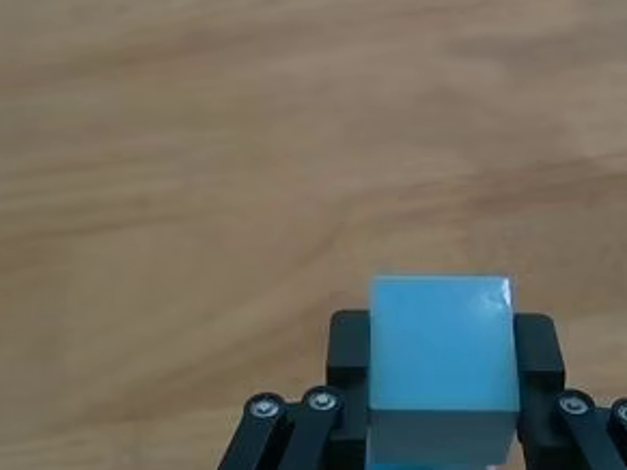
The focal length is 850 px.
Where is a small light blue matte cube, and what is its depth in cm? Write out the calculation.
Pixel: (444, 367)
Opposite edges: (443, 277), (443, 464)
Apparent span = 464 − 277 = 187 px
True span ≈ 3.9 cm
Depth = focal length × true span / apparent span = 850 × 3.9 / 187 = 17.7 cm
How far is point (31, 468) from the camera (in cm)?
26.6
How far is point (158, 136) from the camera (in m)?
0.35
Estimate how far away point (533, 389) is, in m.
0.16
